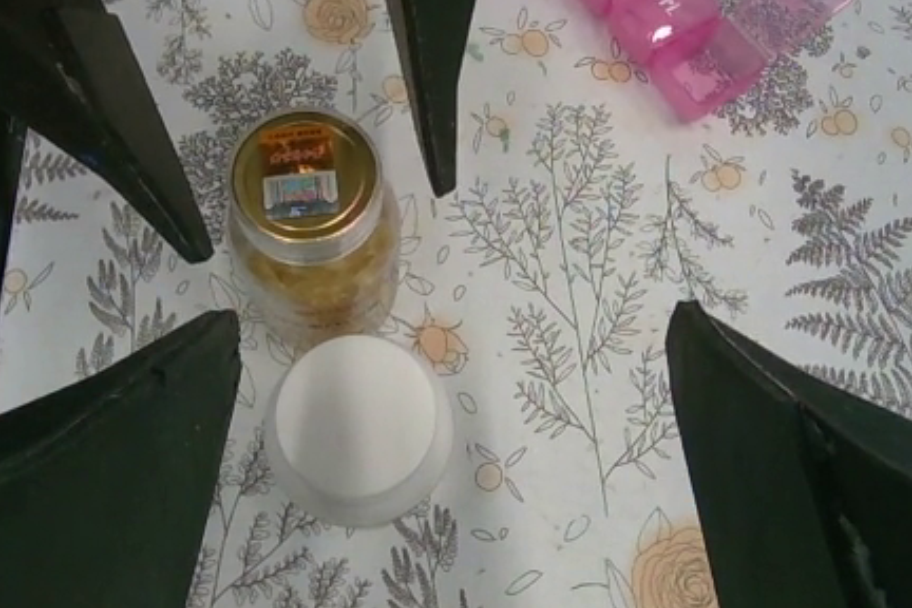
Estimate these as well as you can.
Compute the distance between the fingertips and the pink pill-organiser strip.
23.5 cm
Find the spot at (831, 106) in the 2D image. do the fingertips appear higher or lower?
lower
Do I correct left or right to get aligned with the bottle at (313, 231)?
left
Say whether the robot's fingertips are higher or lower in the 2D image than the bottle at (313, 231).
lower
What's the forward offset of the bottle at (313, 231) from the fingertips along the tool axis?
5.0 cm
